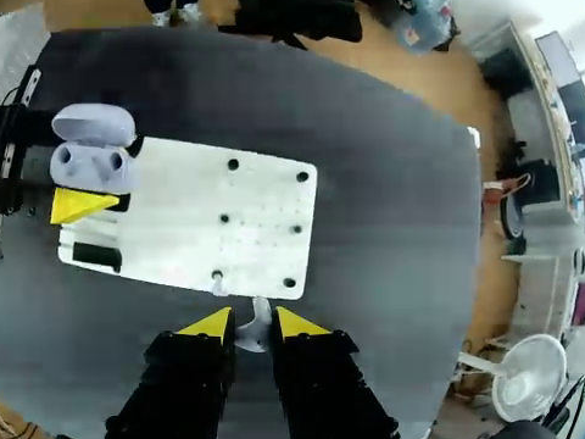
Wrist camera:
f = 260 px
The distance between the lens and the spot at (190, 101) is 27.5 cm.
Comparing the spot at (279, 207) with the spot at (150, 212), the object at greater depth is the spot at (279, 207).
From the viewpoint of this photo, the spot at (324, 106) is 32.7 cm away.
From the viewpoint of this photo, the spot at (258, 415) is 27.0 cm away.
